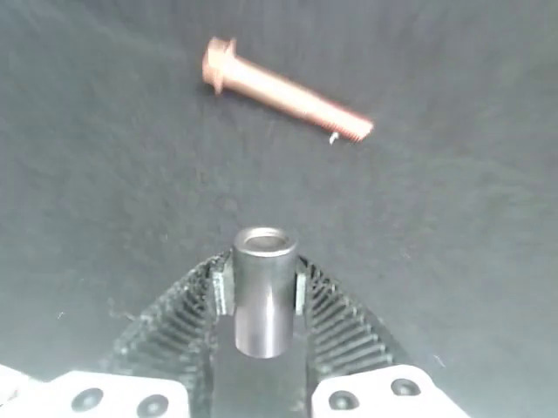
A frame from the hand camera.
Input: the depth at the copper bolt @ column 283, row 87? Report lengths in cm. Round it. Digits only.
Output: 18
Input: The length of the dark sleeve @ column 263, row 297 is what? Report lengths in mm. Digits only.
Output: 43
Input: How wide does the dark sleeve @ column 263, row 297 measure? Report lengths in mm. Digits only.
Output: 19
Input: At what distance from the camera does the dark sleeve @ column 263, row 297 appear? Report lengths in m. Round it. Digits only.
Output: 0.12
